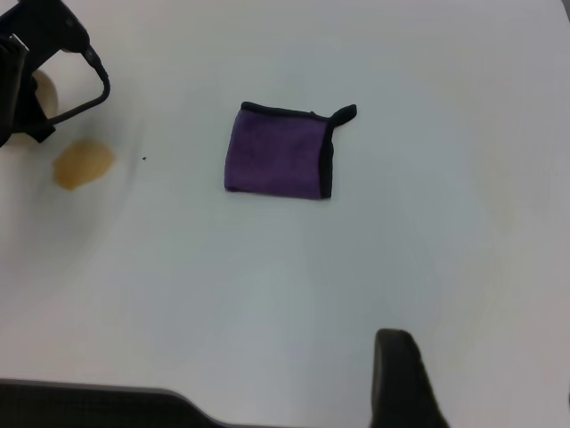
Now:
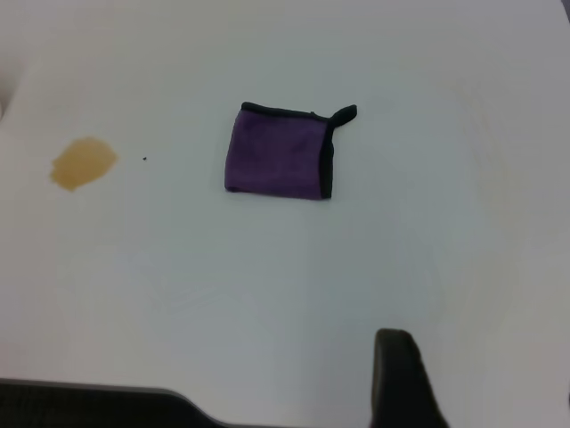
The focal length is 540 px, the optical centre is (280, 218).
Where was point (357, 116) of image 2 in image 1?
[357, 115]
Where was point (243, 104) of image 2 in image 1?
[243, 104]
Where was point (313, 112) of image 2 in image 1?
[312, 112]
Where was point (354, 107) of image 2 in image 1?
[353, 107]
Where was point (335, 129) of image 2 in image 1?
[335, 129]
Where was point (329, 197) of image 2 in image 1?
[328, 196]
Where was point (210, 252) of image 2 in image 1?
[210, 252]
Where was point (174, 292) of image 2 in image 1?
[173, 292]
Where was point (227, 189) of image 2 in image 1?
[227, 189]
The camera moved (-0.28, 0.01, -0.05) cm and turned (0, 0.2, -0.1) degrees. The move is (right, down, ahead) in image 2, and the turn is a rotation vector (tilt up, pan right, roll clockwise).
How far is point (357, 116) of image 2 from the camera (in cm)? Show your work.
Same point in image 1: (357, 115)
Lens distortion: small
With the camera's turn undone = (357, 115) rotated by (0, -0.2, 0.1) degrees = (355, 115)
Disparity in x = 355 - 357 = -2 px, too small to triangulate
Estimated depth ≈ 63.1 cm
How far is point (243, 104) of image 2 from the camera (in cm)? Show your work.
Same point in image 1: (243, 104)
Lens distortion: small
With the camera's turn undone = (243, 104) rotated by (0, -0.2, 0.1) degrees = (241, 104)
Disparity in x = 241 - 243 = -2 px, too small to triangulate
Estimated depth ≈ 63.0 cm
